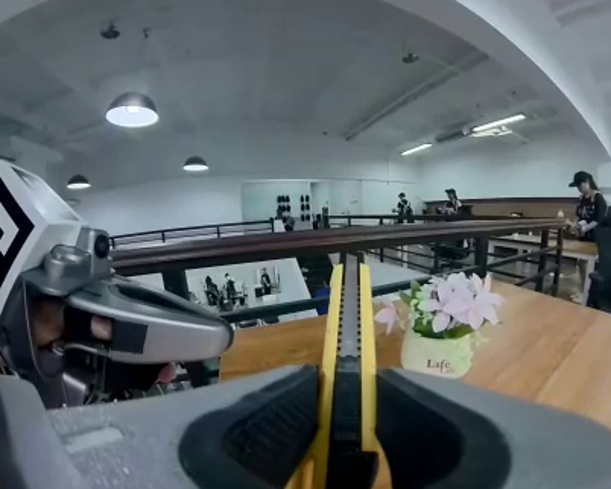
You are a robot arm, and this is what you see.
Tell me the distance between the camera and the yellow utility knife at column 342, row 371. (Unit: m) Round it.
Answer:
0.1
Tell me the distance between the camera and pixel column 547, row 289. (Unit: m) Round it.
Answer:
1.4
Tell me the distance between the camera and pixel column 398, row 66. (Unit: m) Round it.
Answer:
2.8
Tell me the distance between the camera and pixel column 370, row 154. (Unit: m) Round it.
Answer:
5.7
Tell me the distance between the camera and pixel column 525, row 175. (Unit: m) Round it.
Answer:
3.6
Tell me the distance between the camera and pixel column 380, row 97. (Unit: m) Round it.
Answer:
3.9
